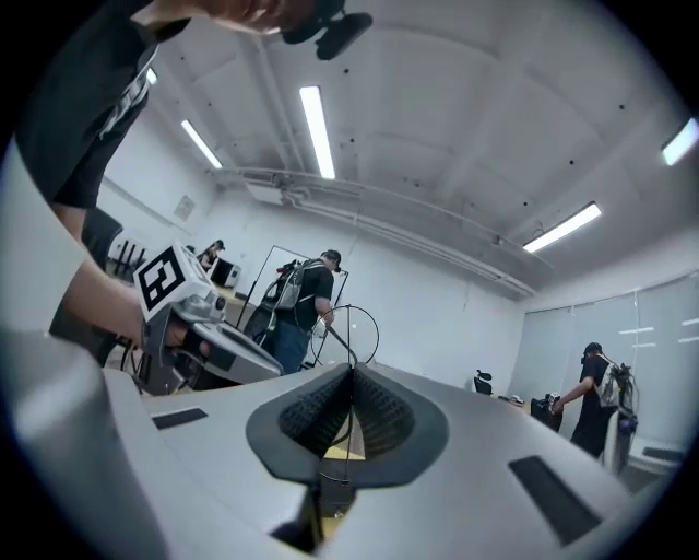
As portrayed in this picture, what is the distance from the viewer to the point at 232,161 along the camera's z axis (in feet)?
9.362

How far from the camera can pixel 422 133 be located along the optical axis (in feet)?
6.079

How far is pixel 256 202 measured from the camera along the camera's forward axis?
3453 mm

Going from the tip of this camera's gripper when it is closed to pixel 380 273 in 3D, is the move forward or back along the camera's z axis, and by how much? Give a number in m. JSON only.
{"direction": "forward", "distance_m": 2.931}

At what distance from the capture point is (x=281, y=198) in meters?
3.009

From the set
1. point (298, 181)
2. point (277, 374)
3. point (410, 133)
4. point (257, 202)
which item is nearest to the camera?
point (277, 374)

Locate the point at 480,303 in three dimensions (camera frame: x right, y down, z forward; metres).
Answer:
(2.552, 0.449, 2.848)

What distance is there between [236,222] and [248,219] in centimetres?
34.1

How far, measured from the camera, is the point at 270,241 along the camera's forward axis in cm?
318.7

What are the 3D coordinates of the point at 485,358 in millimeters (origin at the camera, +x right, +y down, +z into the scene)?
(2576, 1502, 2547)

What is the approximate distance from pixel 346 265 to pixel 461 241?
2327 millimetres

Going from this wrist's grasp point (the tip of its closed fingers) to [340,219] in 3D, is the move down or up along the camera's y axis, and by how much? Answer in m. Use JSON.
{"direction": "up", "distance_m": 1.174}

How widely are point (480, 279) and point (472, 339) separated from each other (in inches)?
49.27

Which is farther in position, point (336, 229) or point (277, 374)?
point (336, 229)

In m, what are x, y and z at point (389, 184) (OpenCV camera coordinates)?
(0.712, -1.923, 2.970)

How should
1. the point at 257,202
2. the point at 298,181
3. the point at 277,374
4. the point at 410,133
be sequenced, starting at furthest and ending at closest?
the point at 257,202, the point at 298,181, the point at 410,133, the point at 277,374

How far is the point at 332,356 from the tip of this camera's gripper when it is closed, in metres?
2.874

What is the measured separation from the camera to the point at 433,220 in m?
3.007

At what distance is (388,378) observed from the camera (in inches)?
3.19

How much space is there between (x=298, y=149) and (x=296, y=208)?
1241 mm

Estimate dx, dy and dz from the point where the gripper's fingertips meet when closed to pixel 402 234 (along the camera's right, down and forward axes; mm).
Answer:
(823, -829, 2531)

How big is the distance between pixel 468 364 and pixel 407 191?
140.07 inches

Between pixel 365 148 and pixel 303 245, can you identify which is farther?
pixel 303 245

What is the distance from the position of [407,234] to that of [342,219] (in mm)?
1180

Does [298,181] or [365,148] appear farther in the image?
[298,181]

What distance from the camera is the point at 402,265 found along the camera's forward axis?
307.3cm

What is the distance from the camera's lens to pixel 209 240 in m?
3.245
